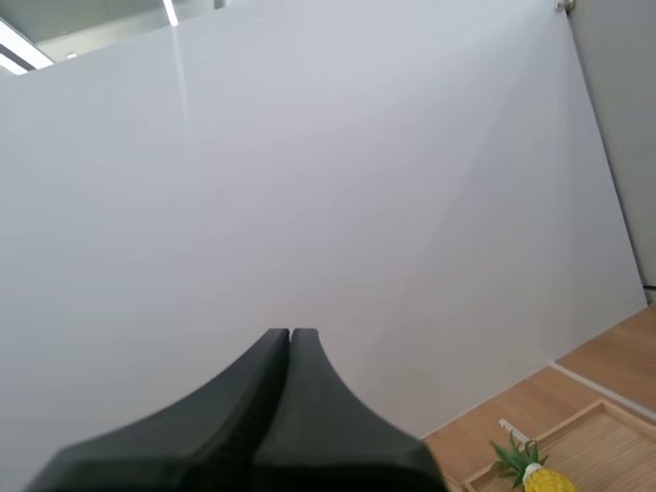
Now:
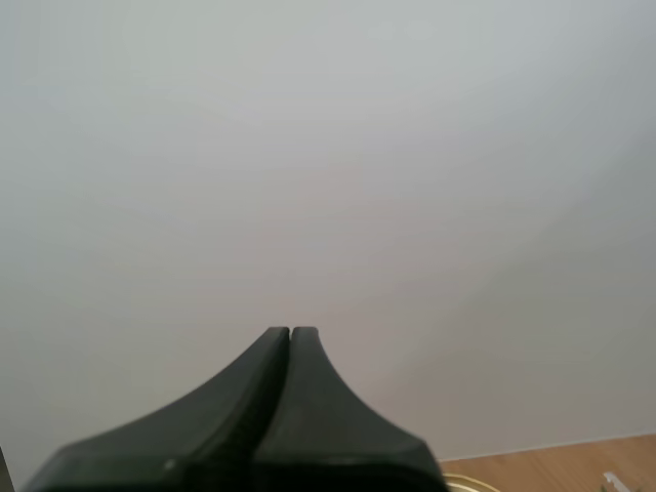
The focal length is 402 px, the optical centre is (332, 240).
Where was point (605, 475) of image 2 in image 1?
[499, 422]
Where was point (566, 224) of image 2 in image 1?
[432, 259]
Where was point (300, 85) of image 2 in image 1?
[208, 217]
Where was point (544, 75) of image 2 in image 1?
[387, 160]
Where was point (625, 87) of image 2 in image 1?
[443, 154]
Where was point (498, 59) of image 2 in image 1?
[352, 158]
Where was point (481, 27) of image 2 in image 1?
[332, 138]
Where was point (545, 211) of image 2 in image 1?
[415, 254]
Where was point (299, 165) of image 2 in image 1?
[226, 277]
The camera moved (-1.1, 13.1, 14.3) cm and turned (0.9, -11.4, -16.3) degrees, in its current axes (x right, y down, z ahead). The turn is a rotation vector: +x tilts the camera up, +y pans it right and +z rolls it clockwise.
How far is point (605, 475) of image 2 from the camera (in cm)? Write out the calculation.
Same point in image 1: (499, 422)
Lens distortion: small
Corrected for the turn = (499, 422) rotated by (-0.9, 11.4, 16.3) degrees = (535, 504)
Parallax in x = 535 - 605 = -70 px
Pixels from centre = 535 - 332 = 203 px
Depth = (focal length × move right - pixels from centre × move ahead) / parallax = (402 × (-1.1) - 203 × 14.3) / (-70) = (-442.2 - 2902.9) / (-70) = -3345.1 / (-70) = 47.8 cm
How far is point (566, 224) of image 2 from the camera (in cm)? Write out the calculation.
Same point in image 1: (432, 259)
Lens distortion: small
Corrected for the turn = (432, 259) rotated by (-0.9, 11.4, 16.3) degrees = (510, 308)
Parallax in y = 308 - 224 = 84 px
Pixels from centre = 308 - 240 = 68 px
Depth = (focal length × move down - pixels from centre × move ahead) / parallax = (402 × 13.1 - 68 × 14.3) / 84 = (5266.2 - 972.4) / 84 = 4293.8 / 84 = 51.1 cm
